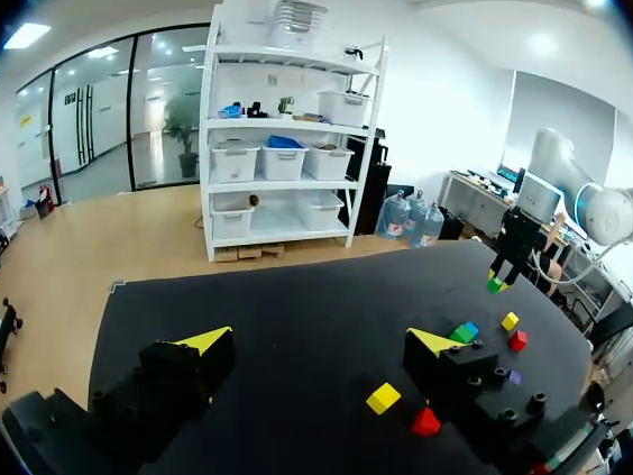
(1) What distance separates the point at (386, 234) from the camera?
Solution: 7.2 ft
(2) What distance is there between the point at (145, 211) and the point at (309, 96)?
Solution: 6.5 ft
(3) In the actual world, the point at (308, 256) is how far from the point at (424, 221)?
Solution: 3.6 ft
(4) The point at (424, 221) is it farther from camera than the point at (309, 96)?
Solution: Yes
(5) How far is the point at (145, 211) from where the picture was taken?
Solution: 6.7 ft
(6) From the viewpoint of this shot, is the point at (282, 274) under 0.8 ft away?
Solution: No
